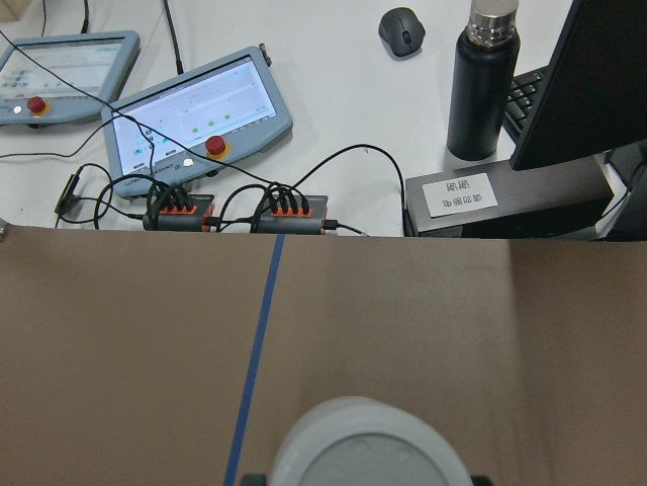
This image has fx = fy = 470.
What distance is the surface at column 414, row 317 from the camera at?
18.5 inches or so.
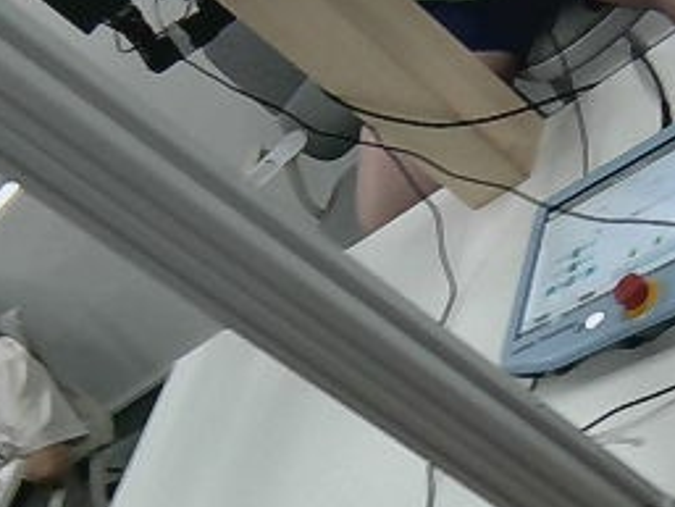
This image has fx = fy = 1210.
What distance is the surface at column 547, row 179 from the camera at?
50.6 inches or so.
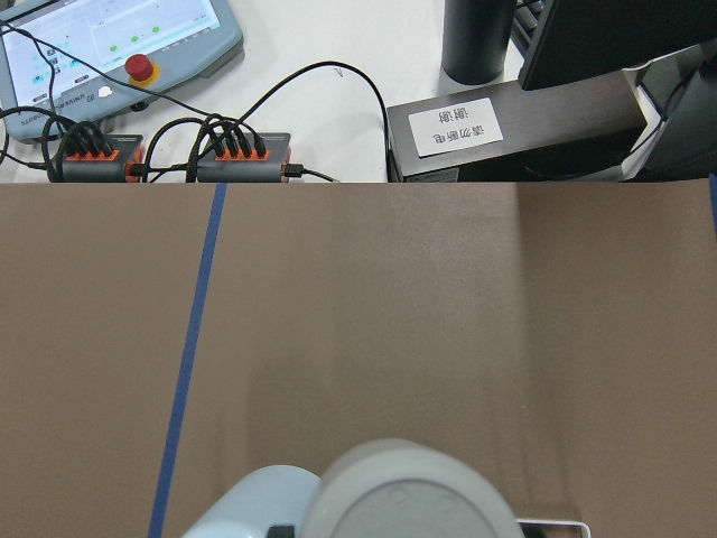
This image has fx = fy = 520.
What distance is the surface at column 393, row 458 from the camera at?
6.1 inches or so.
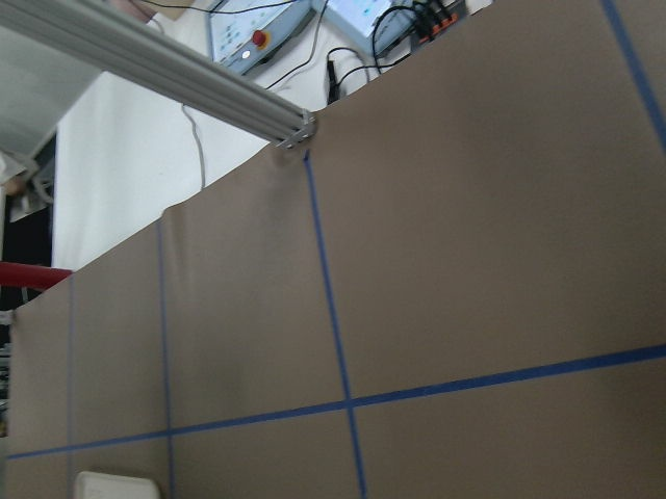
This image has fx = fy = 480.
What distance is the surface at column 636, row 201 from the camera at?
16.5 inches or so.
